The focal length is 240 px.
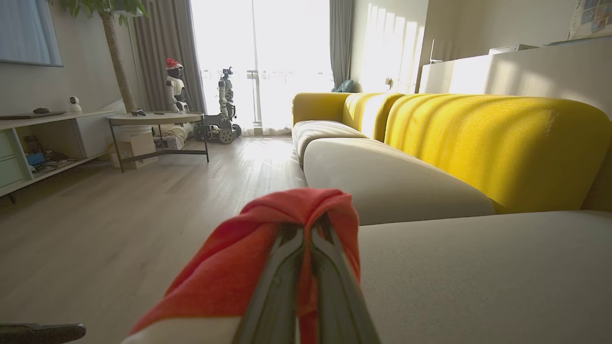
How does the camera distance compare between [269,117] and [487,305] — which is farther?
[269,117]

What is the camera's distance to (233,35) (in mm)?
3378

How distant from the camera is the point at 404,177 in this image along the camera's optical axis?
83.4 centimetres

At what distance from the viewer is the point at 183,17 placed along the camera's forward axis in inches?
122.29

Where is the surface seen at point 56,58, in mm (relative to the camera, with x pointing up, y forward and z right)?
(924, 1824, -2014)

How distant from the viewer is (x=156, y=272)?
2.887 feet

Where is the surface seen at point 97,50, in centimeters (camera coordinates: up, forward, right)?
(123.7, 233.2, -211.2)

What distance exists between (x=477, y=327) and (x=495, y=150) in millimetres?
664

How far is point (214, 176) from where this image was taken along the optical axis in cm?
189.8

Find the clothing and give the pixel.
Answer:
(287, 210)

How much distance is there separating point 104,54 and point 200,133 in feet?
4.21

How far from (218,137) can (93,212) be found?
77.55 inches

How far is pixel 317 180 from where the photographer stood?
1132 mm

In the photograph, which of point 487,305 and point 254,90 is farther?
point 254,90

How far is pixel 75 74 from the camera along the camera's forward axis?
207.1 centimetres

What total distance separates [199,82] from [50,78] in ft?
5.47

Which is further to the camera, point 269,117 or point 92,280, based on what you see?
point 269,117

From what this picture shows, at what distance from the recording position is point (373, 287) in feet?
1.21
